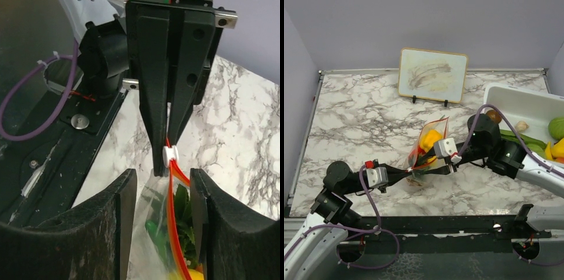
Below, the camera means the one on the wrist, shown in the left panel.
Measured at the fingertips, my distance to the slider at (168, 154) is 45 mm.
